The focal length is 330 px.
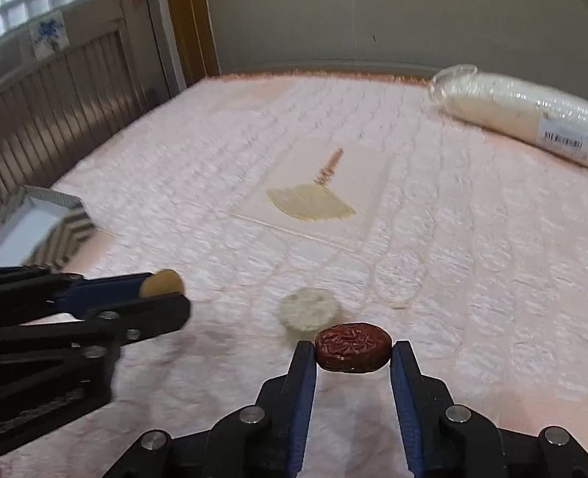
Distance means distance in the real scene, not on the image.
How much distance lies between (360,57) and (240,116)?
1.159ft

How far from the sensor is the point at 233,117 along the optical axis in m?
0.416

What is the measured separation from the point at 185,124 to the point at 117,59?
35.4cm

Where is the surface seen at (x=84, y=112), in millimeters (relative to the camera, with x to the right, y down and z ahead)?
(-442, -266, 547)

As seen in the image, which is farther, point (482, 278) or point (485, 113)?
point (485, 113)

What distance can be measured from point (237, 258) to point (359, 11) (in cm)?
58.8

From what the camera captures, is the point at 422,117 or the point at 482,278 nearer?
the point at 482,278

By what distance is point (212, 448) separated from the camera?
0.203ft

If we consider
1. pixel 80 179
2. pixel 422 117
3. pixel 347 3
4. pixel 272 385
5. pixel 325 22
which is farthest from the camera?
pixel 325 22

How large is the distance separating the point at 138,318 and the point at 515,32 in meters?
0.675

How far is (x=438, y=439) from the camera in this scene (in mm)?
62

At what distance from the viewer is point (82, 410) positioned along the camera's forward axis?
0.078m

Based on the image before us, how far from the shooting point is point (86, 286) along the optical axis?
13.8 centimetres

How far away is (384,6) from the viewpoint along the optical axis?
0.508 meters

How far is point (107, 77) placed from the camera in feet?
1.853

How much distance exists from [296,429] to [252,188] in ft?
0.742

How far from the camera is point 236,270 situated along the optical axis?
0.210m

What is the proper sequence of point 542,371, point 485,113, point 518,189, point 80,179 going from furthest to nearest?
point 80,179 > point 485,113 > point 518,189 > point 542,371

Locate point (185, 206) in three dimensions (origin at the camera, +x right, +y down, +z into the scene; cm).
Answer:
(-9.5, -2.9, 27.5)

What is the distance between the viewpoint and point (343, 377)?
5.72 inches

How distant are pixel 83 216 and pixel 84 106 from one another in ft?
1.463

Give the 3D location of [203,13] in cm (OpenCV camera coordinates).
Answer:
(-24.8, -56.6, 66.5)
